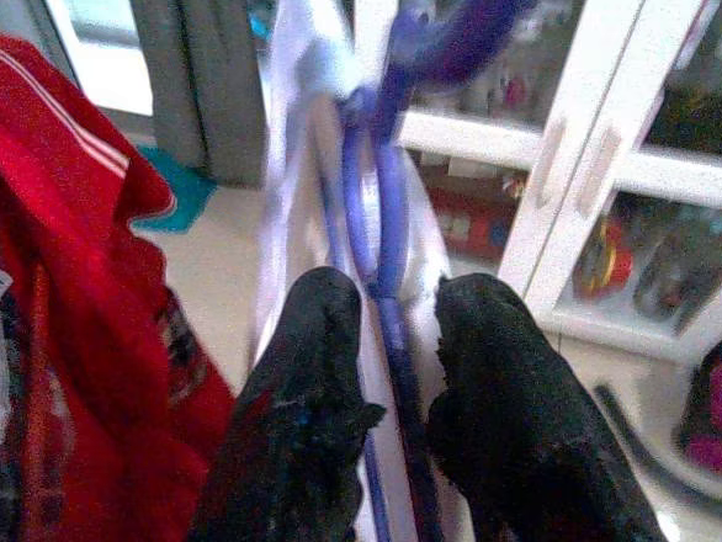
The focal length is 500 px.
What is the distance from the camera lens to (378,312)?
0.340ft

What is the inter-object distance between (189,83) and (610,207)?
2.987 ft

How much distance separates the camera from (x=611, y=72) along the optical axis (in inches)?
24.73

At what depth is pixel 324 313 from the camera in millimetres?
82

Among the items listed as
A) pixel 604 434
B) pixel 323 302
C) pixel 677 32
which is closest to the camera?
pixel 604 434

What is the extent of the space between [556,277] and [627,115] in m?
0.360

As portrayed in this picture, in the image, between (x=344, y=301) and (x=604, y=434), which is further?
(x=344, y=301)

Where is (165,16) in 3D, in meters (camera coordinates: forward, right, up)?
(0.972, -0.391, 0.508)

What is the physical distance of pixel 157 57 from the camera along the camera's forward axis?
1047 millimetres

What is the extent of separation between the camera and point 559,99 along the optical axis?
0.673 metres

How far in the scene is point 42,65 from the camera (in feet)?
0.711

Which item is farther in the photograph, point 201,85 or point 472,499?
point 201,85

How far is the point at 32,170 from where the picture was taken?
205mm

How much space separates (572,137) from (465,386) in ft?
2.388

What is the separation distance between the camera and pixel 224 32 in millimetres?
1011

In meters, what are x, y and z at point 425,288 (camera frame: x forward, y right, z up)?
(0.102, 0.013, -0.004)

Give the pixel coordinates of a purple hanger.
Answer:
[383,217]

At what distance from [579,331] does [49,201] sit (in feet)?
3.327
